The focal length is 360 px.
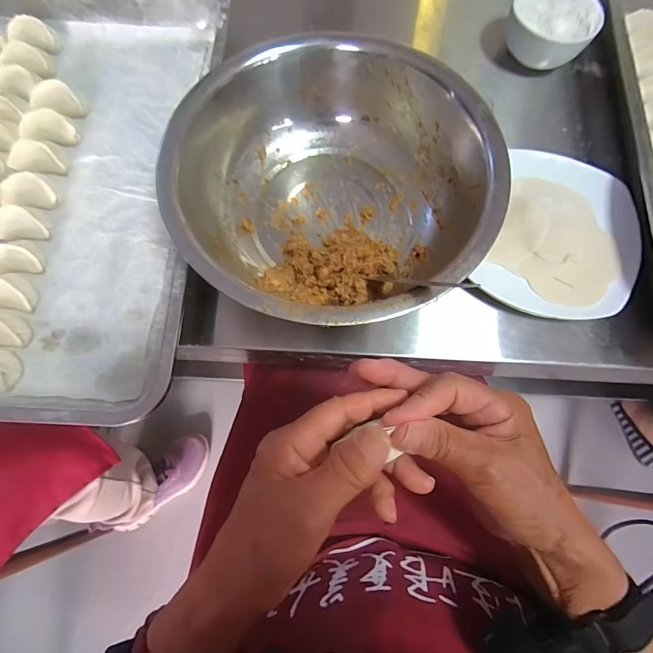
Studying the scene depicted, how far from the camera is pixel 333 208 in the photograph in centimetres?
38.3

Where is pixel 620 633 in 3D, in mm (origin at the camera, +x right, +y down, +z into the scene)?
(167, 175, 205)

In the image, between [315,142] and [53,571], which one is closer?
[315,142]

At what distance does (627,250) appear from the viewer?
361 mm

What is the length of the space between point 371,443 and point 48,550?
81.2 cm

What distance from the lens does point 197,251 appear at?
27.9 centimetres

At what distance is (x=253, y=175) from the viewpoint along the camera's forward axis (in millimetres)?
388

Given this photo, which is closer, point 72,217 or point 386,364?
point 386,364

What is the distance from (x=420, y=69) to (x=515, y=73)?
0.24 meters

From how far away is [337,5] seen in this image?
1.14 meters

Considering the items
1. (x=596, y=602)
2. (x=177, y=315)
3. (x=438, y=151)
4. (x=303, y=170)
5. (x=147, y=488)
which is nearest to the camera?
(x=596, y=602)

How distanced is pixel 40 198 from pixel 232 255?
0.22 metres

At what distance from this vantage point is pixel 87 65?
441mm

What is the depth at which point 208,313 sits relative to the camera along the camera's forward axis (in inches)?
15.57

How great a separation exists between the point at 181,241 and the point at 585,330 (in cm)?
37.6

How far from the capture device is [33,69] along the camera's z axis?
41.5 centimetres

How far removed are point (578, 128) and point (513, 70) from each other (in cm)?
13.0

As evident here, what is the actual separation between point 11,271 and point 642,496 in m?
1.00

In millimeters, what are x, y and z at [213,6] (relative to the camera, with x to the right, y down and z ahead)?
(-131, -372, 423)

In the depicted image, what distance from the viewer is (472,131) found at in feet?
1.06

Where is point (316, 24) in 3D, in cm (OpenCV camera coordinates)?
(-3.4, -98.4, 119.0)

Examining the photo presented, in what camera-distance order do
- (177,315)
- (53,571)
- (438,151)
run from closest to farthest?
1. (177,315)
2. (438,151)
3. (53,571)

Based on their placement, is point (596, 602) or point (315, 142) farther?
point (315, 142)
